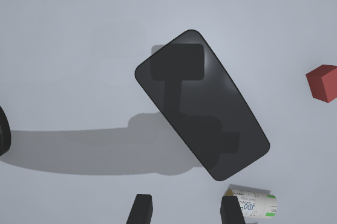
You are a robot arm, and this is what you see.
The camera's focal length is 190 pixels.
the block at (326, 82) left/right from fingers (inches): right: 5.4
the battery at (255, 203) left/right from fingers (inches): right: 3.0
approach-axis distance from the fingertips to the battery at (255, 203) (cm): 8.6
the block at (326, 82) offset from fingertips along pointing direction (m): 0.086
